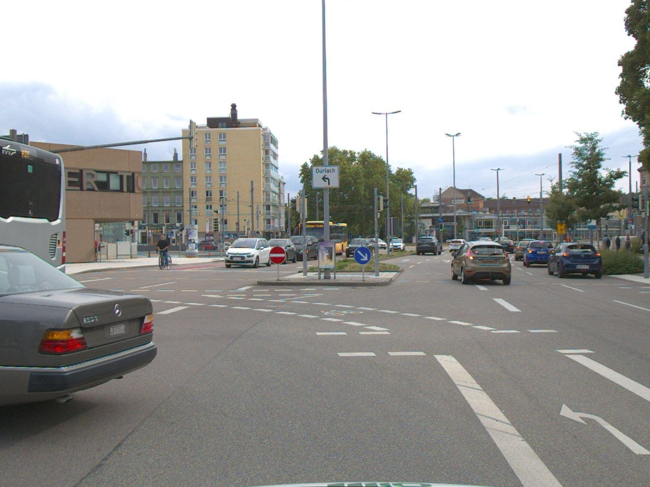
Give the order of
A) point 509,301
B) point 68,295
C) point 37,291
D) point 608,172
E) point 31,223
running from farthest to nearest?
point 608,172
point 509,301
point 31,223
point 37,291
point 68,295

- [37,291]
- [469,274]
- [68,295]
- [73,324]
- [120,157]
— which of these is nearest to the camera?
[73,324]

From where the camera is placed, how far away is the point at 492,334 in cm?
1067

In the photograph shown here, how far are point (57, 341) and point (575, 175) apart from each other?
3317 centimetres

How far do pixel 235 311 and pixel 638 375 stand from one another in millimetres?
8561

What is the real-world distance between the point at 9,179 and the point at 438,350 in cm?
847

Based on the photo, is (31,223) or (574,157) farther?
(574,157)

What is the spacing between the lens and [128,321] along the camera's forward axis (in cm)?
528

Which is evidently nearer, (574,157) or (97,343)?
(97,343)

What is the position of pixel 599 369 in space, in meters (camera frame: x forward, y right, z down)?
(7.79, 3.30, 1.45)

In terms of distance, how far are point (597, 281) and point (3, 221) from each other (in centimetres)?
1972

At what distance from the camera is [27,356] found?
4.76 m

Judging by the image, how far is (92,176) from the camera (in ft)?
148

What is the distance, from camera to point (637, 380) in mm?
7122

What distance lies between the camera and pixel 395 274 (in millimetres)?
28079

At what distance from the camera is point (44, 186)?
43.4 ft

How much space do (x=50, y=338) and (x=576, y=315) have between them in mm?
11151

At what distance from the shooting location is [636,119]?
34.8 m

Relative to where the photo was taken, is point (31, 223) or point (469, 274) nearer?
point (31, 223)

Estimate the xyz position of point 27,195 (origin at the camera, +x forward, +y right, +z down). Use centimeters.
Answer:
(1284, -574, -88)

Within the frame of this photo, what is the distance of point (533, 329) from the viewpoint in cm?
1120

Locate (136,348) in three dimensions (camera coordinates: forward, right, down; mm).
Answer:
(5447, -1551, 821)

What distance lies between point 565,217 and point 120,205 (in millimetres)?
31106
